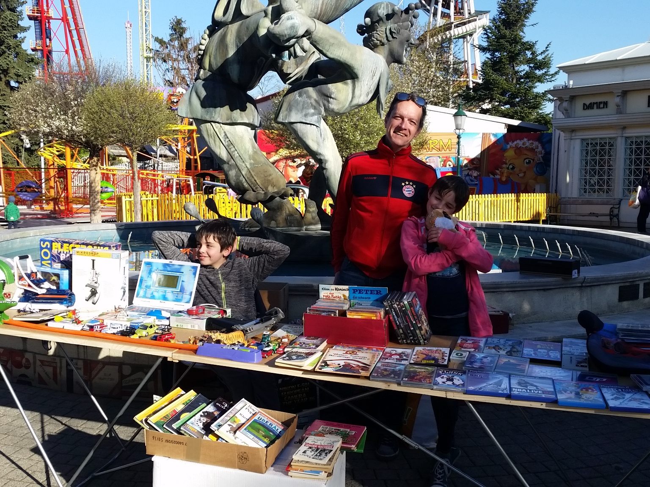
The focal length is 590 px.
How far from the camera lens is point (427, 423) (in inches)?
154

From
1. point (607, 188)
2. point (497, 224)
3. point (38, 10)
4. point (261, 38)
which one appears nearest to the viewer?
point (261, 38)

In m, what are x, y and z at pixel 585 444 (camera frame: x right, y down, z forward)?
(1.64, 1.27, 3.75)

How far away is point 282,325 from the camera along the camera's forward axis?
336 centimetres

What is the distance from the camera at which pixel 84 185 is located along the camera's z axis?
24.8 meters

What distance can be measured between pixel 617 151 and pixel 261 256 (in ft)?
64.2

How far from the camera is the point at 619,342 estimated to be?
2.69 metres

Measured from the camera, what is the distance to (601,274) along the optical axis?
5.52m

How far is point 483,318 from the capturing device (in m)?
3.24

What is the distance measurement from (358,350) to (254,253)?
1.25 metres

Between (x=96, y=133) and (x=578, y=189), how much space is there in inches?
643

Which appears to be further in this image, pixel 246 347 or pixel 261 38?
pixel 261 38

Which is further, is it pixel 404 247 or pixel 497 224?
pixel 497 224

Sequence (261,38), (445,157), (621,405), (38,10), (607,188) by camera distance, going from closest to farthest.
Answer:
(621,405), (261,38), (607,188), (445,157), (38,10)

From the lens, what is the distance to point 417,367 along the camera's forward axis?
264 centimetres

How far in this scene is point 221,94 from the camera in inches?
259

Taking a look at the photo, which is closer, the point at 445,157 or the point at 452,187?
the point at 452,187

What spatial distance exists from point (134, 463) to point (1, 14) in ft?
125

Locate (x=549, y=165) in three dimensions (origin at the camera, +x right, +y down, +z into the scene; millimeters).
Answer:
(9941, -3470, 26297)

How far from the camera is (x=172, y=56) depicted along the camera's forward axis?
149 feet

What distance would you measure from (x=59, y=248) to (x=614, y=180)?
20.3 meters

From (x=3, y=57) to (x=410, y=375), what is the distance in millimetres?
38231

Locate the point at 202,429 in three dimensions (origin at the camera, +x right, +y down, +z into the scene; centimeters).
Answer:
(-55, 83, 266)
